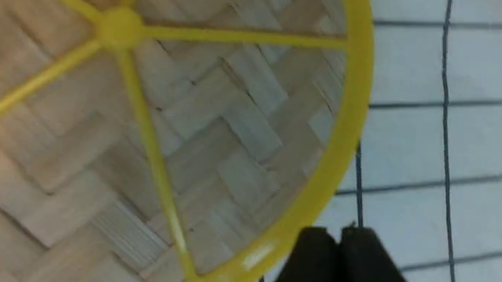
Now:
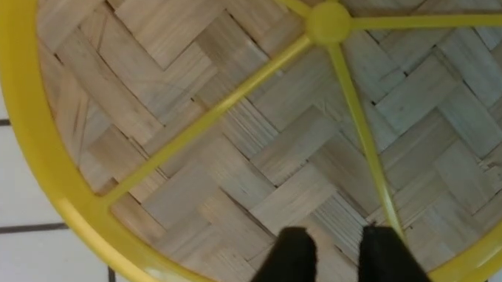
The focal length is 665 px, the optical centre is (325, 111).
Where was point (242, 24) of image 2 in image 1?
[26, 25]
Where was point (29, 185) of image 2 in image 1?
out of view
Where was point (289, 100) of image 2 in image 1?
[75, 104]
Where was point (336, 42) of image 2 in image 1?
[126, 48]
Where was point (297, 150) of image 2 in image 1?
[81, 154]
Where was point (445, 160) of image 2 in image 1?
[228, 166]
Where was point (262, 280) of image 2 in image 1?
on the gripper
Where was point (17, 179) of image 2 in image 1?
out of view
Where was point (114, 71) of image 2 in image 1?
out of view
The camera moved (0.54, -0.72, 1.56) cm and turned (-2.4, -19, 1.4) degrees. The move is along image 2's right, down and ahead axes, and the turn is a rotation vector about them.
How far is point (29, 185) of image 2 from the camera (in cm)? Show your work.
Match in image 1: out of view, so can't triangulate
Depth by eye ≈ 24.1 cm
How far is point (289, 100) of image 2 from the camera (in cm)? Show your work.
Match in image 1: (75, 104)
Lens distortion: small
With the camera's turn undone = (75, 104) rotated by (2.4, 19, -1.4) degrees = (306, 80)
Parallax in y = 80 - 100 = -20 px
Pixels from centre = 80 - 111 = -31 px
Depth = (focal length * move down - pixels from centre * move ahead) / parallax = (665 * (-0.72) - (-31) * 1.56) / (-20) = (-478.8 - (-48.36)) / (-20) = -430.44 / (-20) = 21.5 cm
